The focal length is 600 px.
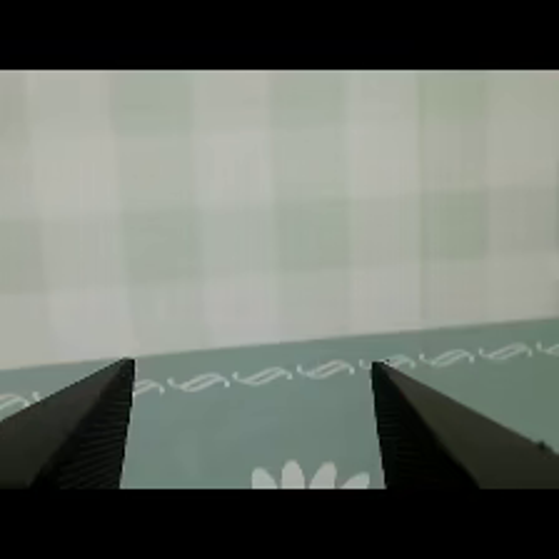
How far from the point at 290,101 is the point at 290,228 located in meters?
0.064

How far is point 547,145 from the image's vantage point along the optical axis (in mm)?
324

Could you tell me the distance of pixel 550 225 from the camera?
0.334 m

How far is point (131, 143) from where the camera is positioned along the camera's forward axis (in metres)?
0.296

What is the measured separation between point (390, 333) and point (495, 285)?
0.065 metres

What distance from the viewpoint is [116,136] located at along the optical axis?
0.295 metres

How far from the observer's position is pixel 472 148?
0.319 meters

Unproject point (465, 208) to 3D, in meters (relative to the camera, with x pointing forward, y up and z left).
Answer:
(0.325, 0.044, -0.111)

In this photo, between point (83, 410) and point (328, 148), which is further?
point (328, 148)

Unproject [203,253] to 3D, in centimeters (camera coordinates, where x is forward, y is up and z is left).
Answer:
(31.1, 1.9, 3.0)

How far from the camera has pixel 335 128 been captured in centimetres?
30.8

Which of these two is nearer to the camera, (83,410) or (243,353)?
(83,410)

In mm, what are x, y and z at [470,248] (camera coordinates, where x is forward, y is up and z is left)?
(330, 23, -116)

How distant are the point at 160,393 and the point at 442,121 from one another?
0.679 feet

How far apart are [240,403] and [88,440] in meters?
0.238

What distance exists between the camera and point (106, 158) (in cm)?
29.6

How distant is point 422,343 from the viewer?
33.6 cm

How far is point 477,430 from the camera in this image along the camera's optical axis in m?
0.087

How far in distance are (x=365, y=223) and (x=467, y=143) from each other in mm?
69
